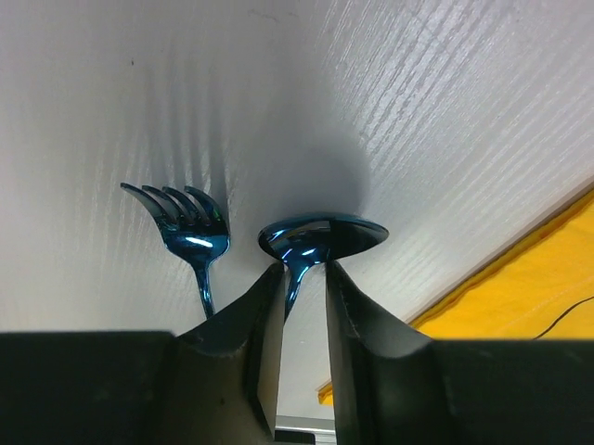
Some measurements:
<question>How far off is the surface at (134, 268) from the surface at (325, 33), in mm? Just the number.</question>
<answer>111</answer>
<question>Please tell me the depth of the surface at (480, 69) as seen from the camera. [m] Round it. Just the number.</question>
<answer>0.08</answer>
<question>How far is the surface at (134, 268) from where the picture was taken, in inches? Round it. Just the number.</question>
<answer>6</answer>
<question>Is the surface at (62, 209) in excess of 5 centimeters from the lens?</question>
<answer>Yes</answer>
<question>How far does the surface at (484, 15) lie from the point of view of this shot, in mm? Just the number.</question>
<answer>76</answer>
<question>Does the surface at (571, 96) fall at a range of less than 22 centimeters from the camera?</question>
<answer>Yes</answer>
